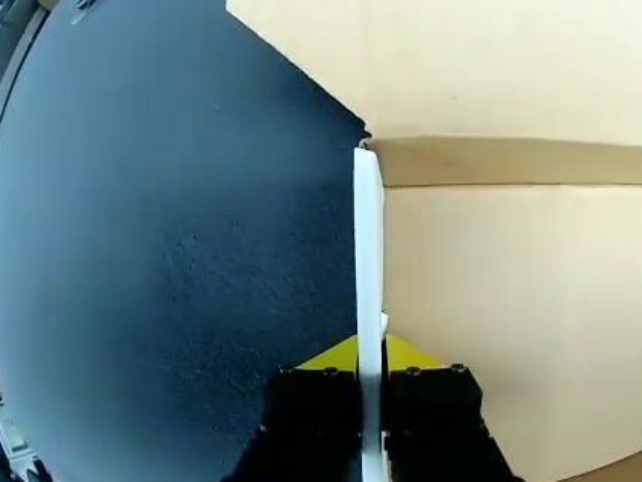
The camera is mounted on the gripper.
Give me the direct distance from the spot at x=518, y=135 to the spot at x=579, y=367. [cm] Round it. Tell me briefly. -> roughly 9 cm
Guess how far the spot at x=579, y=367 is from the lens. [cm] Round it. Tell me briefly. -> 9 cm or so.
Estimate the camera's range to the spot at x=495, y=175. [cm] Round it. Tell me briefly. -> Roughly 10 cm.
Range to the spot at x=521, y=413 (cm)? Round it. Tell me briefly. -> Looks like 9 cm.
the camera and the empty box floor seen at x=551, y=323 less than 4 cm apart? Reply YES or NO. -> NO
distance from the empty box floor seen at x=551, y=323 to the spot at x=626, y=370 (cm)? Round it. Tell me briefly. -> About 5 cm.
Find the depth of the spot at x=518, y=135. [cm] Round it. Tell me briefly. -> 8 cm or so.
Any idea how far the spot at x=177, y=408 is from the spot at x=327, y=299 (cm)? Round it. Tell me briefly. -> 10 cm
